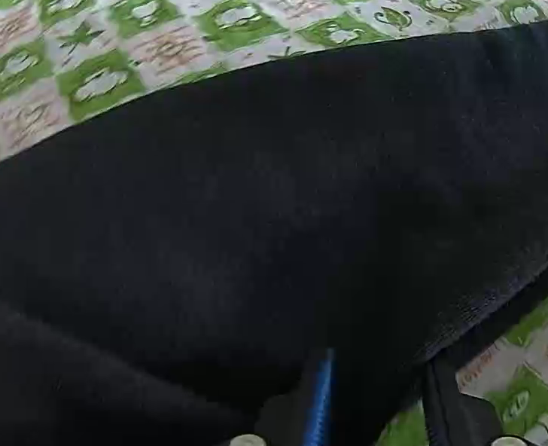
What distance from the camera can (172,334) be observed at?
0.418 feet

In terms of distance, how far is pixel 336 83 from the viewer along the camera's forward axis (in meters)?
0.17

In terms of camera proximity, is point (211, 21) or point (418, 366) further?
point (211, 21)

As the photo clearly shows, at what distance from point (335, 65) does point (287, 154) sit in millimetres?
47

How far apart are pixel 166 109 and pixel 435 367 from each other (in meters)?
0.12

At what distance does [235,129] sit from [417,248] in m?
0.07

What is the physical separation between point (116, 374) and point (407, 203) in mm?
106

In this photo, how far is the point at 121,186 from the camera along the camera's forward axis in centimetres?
14.9

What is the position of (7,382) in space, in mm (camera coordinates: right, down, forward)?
(-82, 44, 116)

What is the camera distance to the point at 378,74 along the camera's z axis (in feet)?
0.57

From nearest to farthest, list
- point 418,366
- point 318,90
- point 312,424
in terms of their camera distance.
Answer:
point 312,424
point 418,366
point 318,90

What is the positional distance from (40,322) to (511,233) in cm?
15.3

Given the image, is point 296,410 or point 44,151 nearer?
point 296,410

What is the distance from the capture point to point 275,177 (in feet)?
0.50

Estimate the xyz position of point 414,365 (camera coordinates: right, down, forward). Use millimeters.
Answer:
(38, 39, 120)

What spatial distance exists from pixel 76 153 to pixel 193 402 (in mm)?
94

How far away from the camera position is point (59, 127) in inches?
7.78

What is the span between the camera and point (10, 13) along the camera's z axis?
0.807 feet

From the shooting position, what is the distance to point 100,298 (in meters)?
0.13

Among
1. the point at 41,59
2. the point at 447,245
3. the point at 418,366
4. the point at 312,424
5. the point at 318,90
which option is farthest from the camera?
the point at 41,59

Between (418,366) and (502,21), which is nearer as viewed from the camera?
(418,366)

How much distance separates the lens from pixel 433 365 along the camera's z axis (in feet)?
0.33

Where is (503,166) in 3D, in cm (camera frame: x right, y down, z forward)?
(8.4, -2.2, 15.7)
